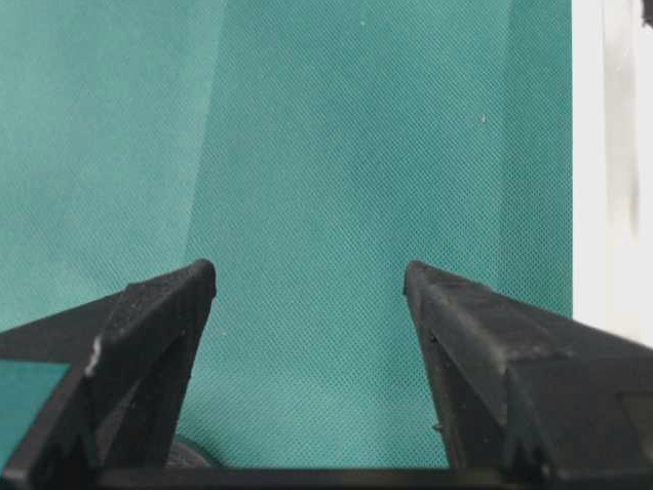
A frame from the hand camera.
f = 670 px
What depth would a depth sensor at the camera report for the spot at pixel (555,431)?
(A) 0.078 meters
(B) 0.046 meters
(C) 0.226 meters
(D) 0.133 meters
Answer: (A) 0.078 meters
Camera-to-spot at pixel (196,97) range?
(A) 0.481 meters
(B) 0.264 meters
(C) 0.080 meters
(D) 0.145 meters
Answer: (B) 0.264 meters
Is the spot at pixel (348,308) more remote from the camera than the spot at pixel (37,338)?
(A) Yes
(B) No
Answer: (A) Yes
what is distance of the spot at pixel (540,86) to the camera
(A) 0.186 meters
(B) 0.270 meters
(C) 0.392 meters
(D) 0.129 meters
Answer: (B) 0.270 meters
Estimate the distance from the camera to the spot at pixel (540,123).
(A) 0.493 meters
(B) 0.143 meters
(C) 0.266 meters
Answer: (C) 0.266 meters
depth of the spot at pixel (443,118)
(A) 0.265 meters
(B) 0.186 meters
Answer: (A) 0.265 meters
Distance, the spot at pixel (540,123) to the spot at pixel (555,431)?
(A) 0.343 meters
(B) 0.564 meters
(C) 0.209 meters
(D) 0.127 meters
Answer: (C) 0.209 meters
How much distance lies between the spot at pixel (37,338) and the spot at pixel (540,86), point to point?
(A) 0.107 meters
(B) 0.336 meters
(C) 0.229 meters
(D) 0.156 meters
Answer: (C) 0.229 meters
